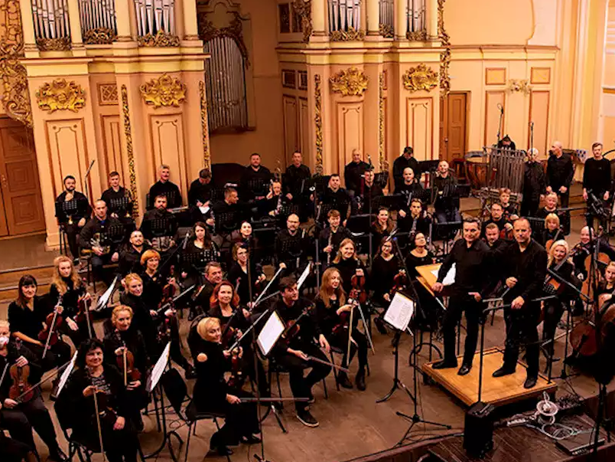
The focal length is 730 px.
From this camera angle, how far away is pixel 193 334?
6.33m

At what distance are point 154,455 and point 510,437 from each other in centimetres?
315

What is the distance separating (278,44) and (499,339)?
7754 mm

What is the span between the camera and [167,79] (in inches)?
435

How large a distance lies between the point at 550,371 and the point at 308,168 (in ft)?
20.6

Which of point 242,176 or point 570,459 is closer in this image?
point 570,459

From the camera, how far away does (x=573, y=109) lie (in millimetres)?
14550

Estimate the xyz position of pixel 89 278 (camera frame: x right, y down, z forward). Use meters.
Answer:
(-2.95, 0.64, 10.16)

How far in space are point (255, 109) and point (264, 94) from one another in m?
0.33

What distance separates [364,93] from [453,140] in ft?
9.18

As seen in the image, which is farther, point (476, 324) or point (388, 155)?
point (388, 155)

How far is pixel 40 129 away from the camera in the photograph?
1065 centimetres

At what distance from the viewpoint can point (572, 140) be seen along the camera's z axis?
14.7 meters

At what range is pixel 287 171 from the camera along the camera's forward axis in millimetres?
12022

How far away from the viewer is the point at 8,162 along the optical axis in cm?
1183

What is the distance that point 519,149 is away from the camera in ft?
43.6

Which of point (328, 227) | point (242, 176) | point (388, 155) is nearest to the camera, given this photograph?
point (328, 227)

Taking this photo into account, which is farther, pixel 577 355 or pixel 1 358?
pixel 577 355

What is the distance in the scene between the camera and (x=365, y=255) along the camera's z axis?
11268 millimetres

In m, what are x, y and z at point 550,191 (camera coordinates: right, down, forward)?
(3.55, -0.58, 10.51)

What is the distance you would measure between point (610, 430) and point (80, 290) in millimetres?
5225

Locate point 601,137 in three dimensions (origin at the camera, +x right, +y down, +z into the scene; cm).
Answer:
(586, -186, 1426)

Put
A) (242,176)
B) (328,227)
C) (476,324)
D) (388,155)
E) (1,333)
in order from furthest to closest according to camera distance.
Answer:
(388,155), (242,176), (328,227), (476,324), (1,333)
